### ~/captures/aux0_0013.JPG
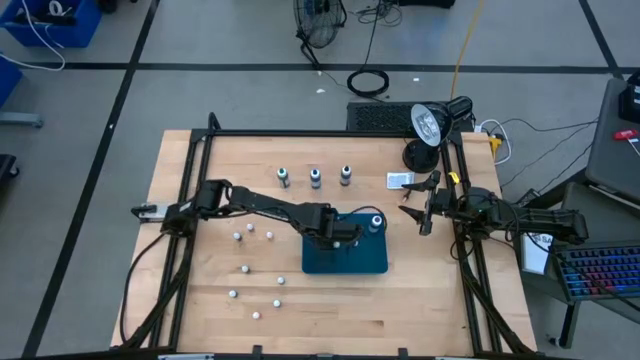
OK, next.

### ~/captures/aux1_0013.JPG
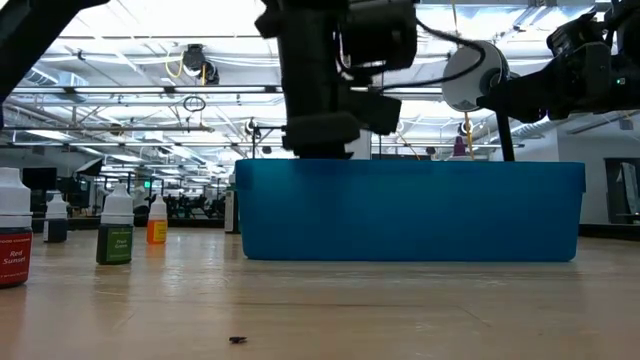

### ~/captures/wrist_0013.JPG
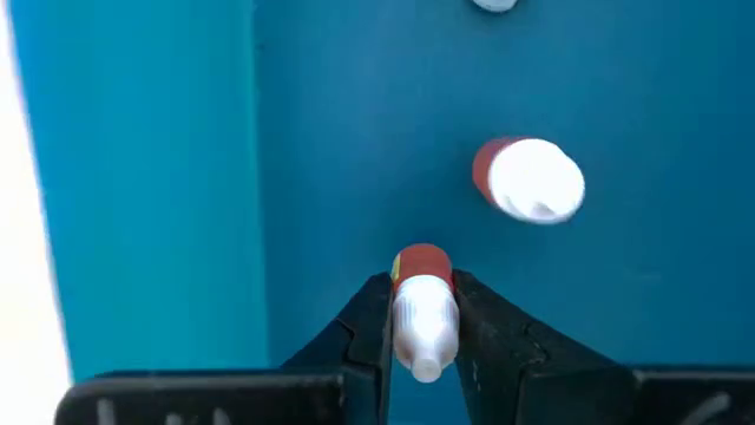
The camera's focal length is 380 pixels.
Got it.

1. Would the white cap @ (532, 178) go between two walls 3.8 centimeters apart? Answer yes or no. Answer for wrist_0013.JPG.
yes
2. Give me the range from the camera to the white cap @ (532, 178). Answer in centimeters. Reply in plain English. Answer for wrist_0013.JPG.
Looks like 7.8 centimeters.
